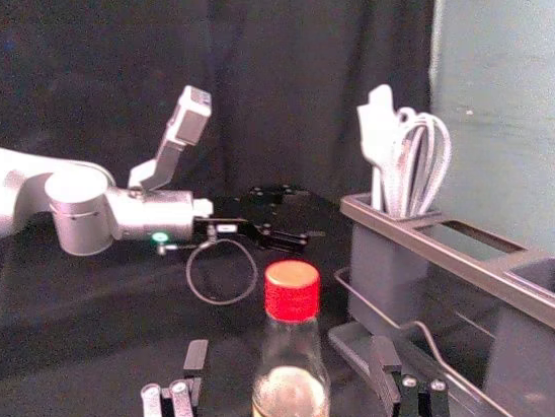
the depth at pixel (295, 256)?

Approximately 61.9 cm

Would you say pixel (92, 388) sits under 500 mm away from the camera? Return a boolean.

True

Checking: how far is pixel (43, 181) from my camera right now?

Approximately 41.0 cm

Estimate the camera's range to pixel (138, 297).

Approximately 50.1 cm

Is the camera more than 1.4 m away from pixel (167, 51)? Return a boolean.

False

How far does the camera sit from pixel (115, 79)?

Approximately 74.7 cm

